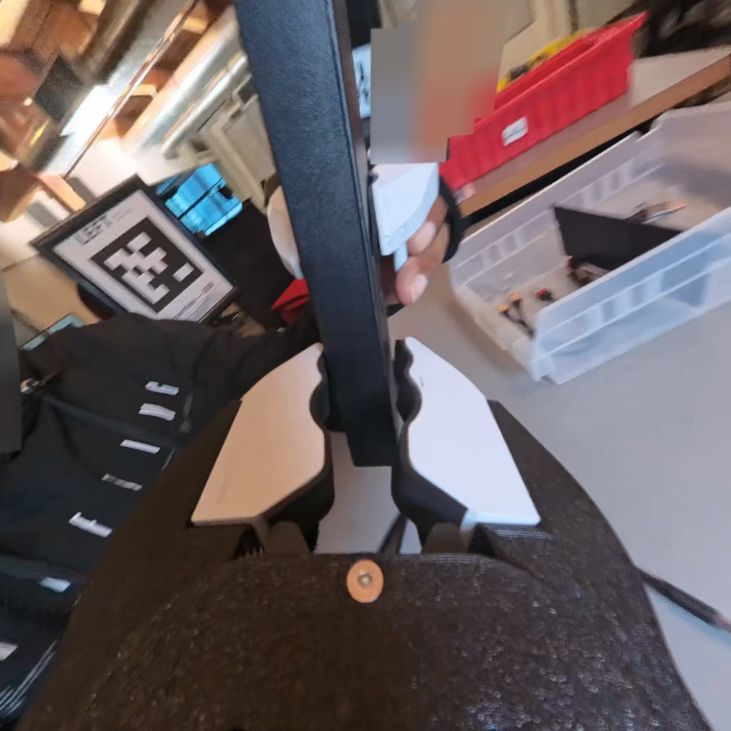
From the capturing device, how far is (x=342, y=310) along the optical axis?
0.338 ft

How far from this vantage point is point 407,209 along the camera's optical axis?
0.347ft

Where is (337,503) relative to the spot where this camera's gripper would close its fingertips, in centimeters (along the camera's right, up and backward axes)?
(-3.1, -16.3, -20.0)

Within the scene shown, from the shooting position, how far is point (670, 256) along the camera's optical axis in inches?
8.93

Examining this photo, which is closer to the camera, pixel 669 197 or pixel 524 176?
pixel 669 197

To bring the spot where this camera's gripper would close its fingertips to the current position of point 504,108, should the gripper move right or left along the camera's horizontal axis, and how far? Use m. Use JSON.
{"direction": "right", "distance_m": 0.285}

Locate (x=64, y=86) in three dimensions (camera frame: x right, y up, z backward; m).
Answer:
(-2.870, 2.659, -2.928)

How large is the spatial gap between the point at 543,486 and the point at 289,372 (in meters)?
0.080

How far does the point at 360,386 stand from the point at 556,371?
24.8 cm

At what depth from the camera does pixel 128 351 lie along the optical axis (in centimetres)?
37.3

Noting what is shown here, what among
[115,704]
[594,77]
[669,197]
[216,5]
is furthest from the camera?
[216,5]

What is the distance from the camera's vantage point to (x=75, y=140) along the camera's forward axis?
337.7cm

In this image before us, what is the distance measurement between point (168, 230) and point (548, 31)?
6.054m

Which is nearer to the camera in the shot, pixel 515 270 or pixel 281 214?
pixel 281 214

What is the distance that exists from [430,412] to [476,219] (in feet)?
2.531

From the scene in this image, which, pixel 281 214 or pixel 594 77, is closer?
pixel 281 214

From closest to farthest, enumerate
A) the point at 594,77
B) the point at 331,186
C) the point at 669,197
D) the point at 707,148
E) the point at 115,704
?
1. the point at 115,704
2. the point at 331,186
3. the point at 707,148
4. the point at 669,197
5. the point at 594,77

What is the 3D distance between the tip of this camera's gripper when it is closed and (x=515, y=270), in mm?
374

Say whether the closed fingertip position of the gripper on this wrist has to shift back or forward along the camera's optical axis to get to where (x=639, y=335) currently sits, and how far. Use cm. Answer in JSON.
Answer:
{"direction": "forward", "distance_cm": 13.4}

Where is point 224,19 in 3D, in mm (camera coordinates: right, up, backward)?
(-1785, 4383, -3882)

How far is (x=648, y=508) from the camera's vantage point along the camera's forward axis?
0.204m

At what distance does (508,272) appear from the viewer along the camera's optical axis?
0.429 metres

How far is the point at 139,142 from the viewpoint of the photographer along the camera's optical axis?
172.30 inches

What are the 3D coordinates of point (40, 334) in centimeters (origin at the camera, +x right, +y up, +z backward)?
(-364.9, 34.5, -344.8)

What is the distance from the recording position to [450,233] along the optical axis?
161 millimetres

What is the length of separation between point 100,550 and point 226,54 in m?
5.943

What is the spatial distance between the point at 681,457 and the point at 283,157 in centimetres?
30.0
